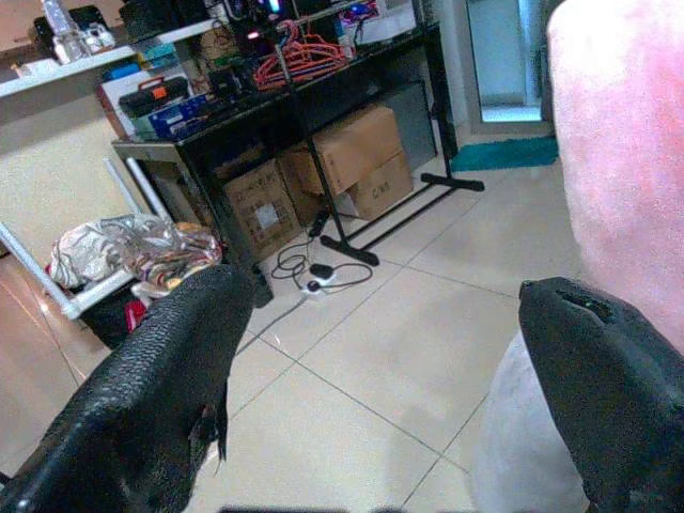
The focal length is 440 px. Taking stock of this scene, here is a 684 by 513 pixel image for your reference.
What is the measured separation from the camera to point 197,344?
2.75 inches

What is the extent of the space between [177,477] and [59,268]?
1.760 metres

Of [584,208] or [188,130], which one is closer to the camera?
[584,208]

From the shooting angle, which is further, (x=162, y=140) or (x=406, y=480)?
(x=162, y=140)

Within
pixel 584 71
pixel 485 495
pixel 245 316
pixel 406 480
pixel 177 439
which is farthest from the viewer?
pixel 406 480

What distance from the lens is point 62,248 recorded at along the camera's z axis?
1530 mm

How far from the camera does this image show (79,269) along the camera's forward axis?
5.062 ft

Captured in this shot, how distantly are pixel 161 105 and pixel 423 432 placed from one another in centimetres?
143.2

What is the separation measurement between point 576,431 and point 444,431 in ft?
3.342

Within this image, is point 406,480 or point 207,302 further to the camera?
point 406,480

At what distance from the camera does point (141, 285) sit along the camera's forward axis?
1478 mm

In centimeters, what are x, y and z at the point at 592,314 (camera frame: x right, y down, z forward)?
(4.2, 1.0, 7.4)

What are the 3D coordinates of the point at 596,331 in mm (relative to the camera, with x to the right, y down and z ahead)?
(41, 12, 71)

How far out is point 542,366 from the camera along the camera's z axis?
0.291 ft

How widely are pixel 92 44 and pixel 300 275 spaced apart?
49.51 inches

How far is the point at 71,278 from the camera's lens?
1.534 m

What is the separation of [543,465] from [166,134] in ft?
4.761

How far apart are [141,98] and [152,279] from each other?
0.683 meters

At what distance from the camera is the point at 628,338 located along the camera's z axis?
67mm

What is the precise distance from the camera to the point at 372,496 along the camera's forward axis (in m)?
0.932

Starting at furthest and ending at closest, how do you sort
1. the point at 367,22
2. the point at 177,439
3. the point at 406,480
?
the point at 367,22 → the point at 406,480 → the point at 177,439

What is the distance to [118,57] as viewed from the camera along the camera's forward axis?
1559 mm

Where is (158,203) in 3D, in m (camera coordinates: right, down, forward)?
(-0.700, -0.194, 1.600)
